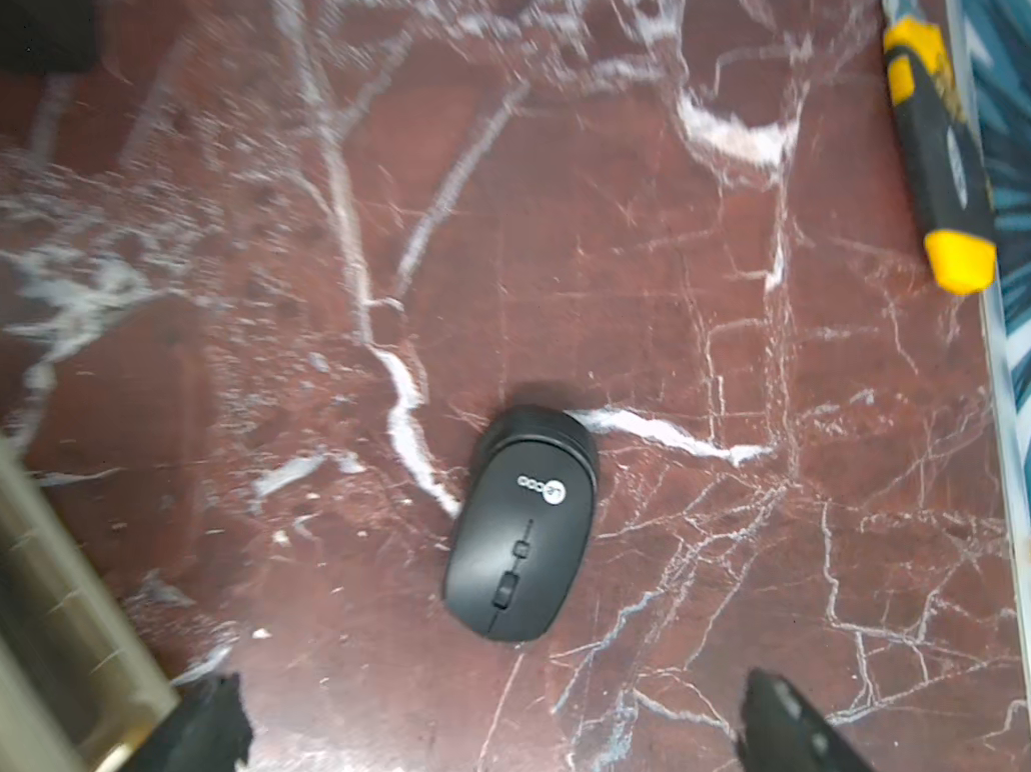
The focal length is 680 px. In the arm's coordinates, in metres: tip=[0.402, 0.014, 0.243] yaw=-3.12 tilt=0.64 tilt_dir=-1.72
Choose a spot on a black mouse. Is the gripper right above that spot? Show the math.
Black mouse: pixel (521, 532)
Where the gripper would land: (432, 527)
Error right in the picture ≈ 0.037 m
Error up in the picture ≈ 0.001 m
Picture right, in the arm's axes = (cos(yaw), sin(yaw)) = (cos(-3.12), sin(-3.12)) = (-1.000, -0.022)
Picture up, in the arm's axes = (-sin(yaw), cos(yaw)) = (0.022, -1.000)
Move = error right × picture right + error up × picture up = 0.037 × (-1.000, -0.022) + 0.001 × (0.022, -1.000) = (-0.037, -0.002) m
New position = tip + move = (0.402, 0.014) + (-0.037, -0.002) = (0.365, 0.012) m
Length of the move = √((-0.037)² + (-0.002)²) = 0.037 m
Lined up (within 0.02 m)? 0.037 ≥ 0.02, so no
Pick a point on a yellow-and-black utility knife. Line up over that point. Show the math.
Yellow-and-black utility knife: pixel (935, 132)
Where the gripper would land: (432, 527)
Error right in the picture ≈ 0.252 m
Error up in the picture ≈ 0.185 m
Picture right, in the arm's axes = (cos(yaw), sin(yaw)) = (cos(-3.12), sin(-3.12)) = (-1.000, -0.022)
Picture up, in the arm's axes = (-sin(yaw), cos(yaw)) = (0.022, -1.000)
Move = error right × picture right + error up × picture up = 0.252 × (-1.000, -0.022) + 0.185 × (0.022, -1.000) = (-0.248, -0.191) m
New position = tip + move = (0.402, 0.014) + (-0.248, -0.191) = (0.154, -0.177) m
Length of the move = √((-0.248)² + (-0.191)²) = 0.313 m
Lined up to begin with (within 0.02 m)? 0.313 ≥ 0.02, so no
